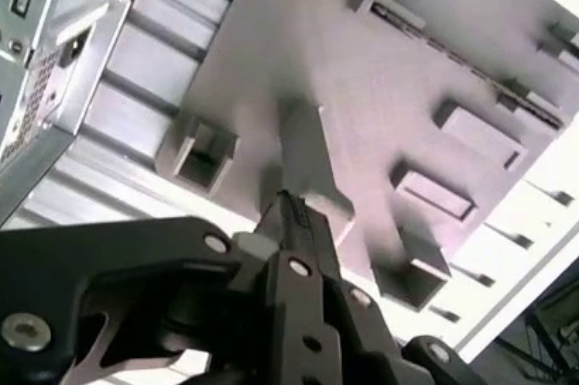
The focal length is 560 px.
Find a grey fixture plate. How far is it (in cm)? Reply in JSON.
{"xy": [293, 41], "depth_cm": 32.8}
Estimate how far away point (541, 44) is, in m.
0.324
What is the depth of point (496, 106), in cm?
34.3
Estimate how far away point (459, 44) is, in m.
0.325
